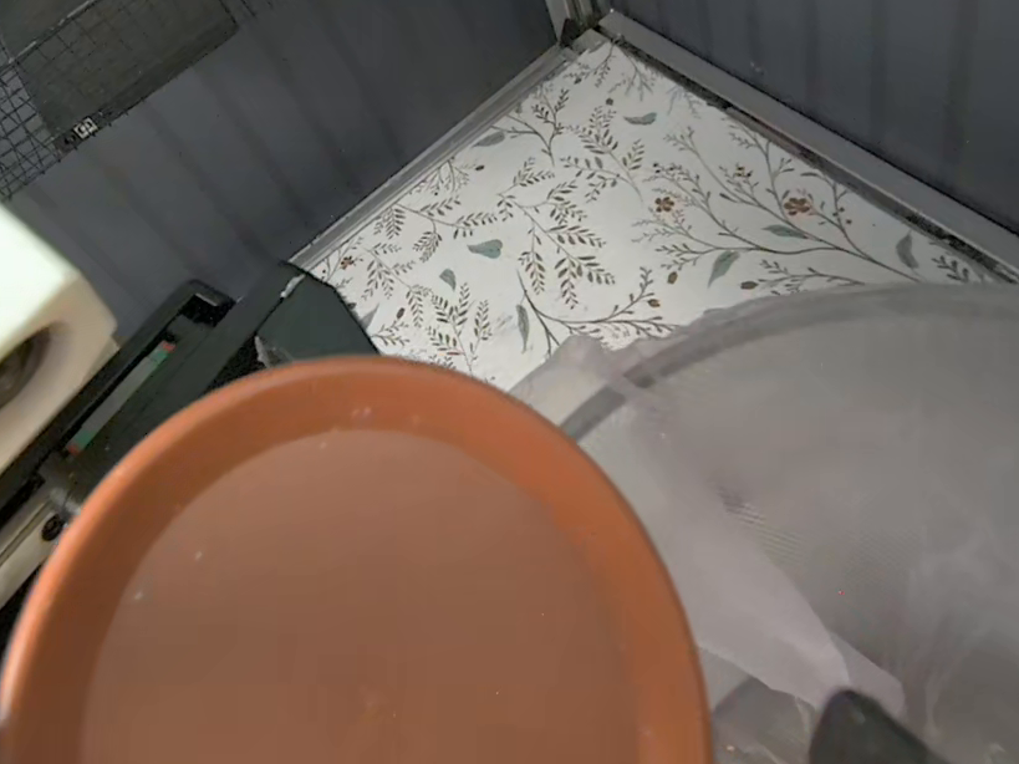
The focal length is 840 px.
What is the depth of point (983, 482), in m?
0.265
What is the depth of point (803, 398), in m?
0.264
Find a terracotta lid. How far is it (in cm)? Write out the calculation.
Pixel: (350, 750)
Opposite edges: (0, 690), (702, 690)
Apparent size = 702 - 0 = 702 px
Actual size ~ 7.6 cm
Depth = focal length * actual size / apparent size = 840 * 7.6 / 702 = 9.1 cm
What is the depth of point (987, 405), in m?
0.246
